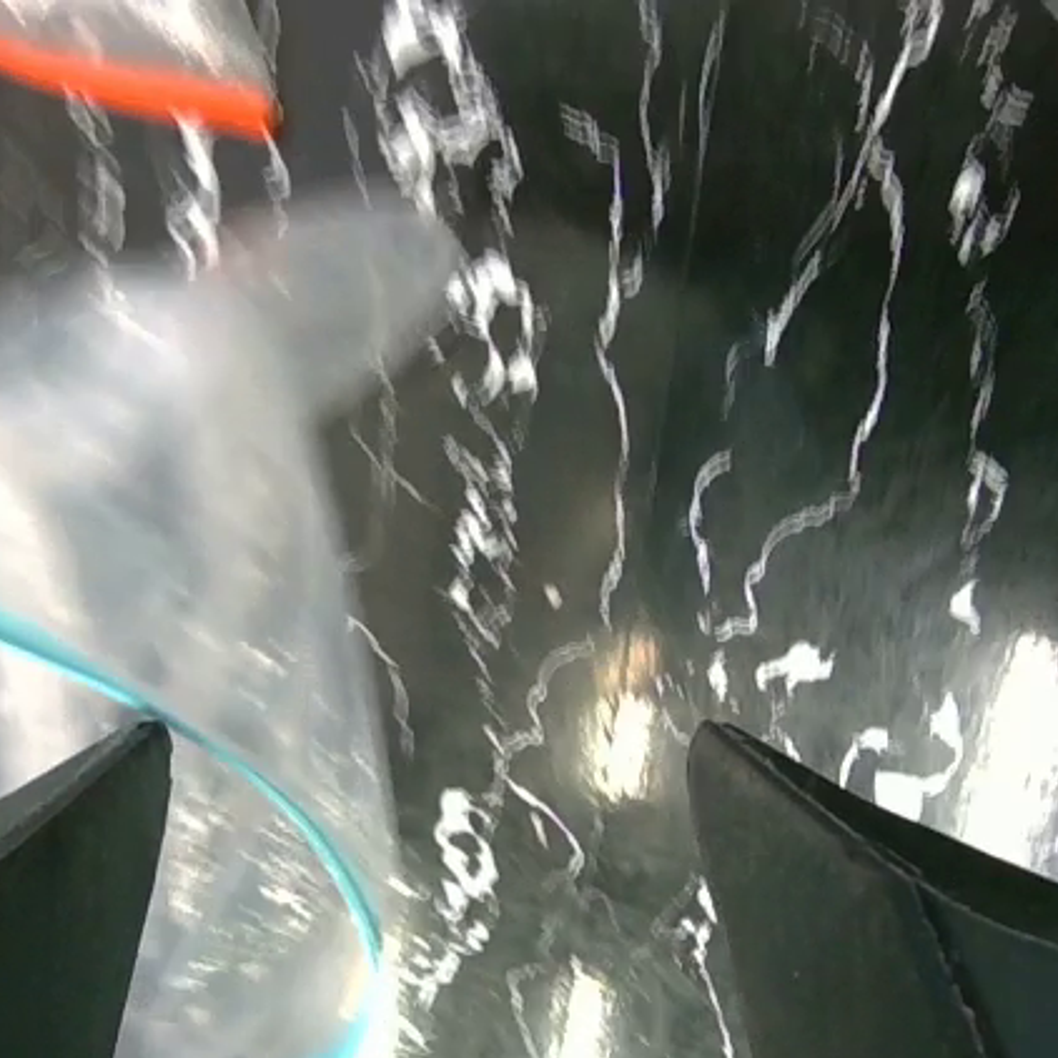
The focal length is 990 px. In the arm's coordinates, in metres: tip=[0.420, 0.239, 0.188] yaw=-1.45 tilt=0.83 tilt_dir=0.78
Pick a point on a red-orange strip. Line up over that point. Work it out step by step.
Red-orange strip: at (154, 94)
Going straight down, the gripper lands at: (762, 555)
Offset right in the image ≈ -0.229 m
Offset up in the image ≈ 0.156 m
Image right, in the arm's axes = (cos(yaw), sin(yaw)) = (cos(-1.45), sin(-1.45)) = (0.121, -0.993)
Image up, in the arm's axes = (-sin(yaw), cos(yaw)) = (0.993, 0.121)
Move = offset right × image right + offset up × image up = -0.229 × (0.121, -0.993) + 0.156 × (0.993, 0.121) = (0.127, 0.246) m
Target = tip + move = (0.420, 0.239) + (0.127, 0.246) = (0.547, 0.485) m
Length of the move = √(0.127² + 0.246²) = 0.277 m
Lined up before the move (within 0.02 m)? 0.277 ≥ 0.02, so no
